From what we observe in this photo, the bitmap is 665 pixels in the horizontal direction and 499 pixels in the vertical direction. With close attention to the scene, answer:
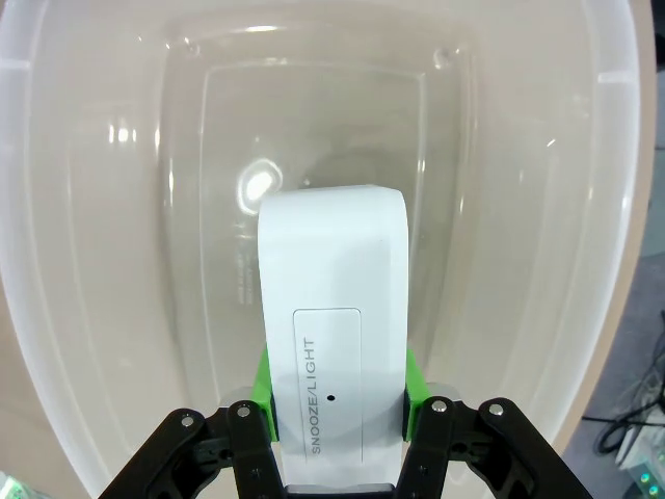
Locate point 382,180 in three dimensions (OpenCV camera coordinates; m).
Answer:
(0.025, -0.040, 0.192)

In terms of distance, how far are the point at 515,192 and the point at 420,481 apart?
15.9cm

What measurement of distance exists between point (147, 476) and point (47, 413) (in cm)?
30.7

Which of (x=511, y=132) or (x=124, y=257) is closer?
(x=511, y=132)

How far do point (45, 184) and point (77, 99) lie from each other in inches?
2.43

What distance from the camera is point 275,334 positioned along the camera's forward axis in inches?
4.40

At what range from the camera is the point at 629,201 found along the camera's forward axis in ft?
0.616

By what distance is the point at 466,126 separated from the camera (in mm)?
179

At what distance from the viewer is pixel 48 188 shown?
0.197m

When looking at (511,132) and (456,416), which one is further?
(511,132)

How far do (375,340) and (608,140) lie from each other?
18.6cm

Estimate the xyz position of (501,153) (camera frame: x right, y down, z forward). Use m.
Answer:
(0.088, -0.055, 0.181)

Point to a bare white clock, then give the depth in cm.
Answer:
[333, 313], 11.0 cm

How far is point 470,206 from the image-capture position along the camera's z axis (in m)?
0.192

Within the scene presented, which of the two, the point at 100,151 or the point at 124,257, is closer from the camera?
the point at 100,151

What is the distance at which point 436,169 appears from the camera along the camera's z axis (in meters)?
0.189

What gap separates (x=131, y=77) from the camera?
0.175 meters

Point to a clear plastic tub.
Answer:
(84, 313)

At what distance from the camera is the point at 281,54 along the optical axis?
172 mm
